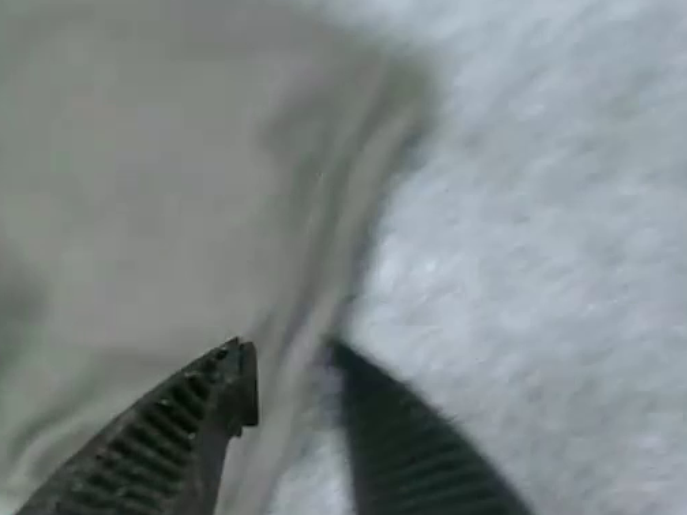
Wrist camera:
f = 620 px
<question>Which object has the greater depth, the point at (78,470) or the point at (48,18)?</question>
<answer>The point at (48,18).</answer>
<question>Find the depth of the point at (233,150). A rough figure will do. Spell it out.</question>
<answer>Eighteen centimetres.</answer>
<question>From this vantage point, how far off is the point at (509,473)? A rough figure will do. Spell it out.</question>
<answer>Twenty-two centimetres.</answer>
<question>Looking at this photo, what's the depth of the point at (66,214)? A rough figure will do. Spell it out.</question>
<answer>Eighteen centimetres.</answer>
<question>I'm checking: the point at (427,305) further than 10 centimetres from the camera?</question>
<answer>Yep.</answer>
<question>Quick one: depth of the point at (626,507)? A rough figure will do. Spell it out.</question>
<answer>Twenty-three centimetres.</answer>
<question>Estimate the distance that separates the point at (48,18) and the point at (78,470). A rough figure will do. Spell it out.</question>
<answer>Thirteen centimetres.</answer>
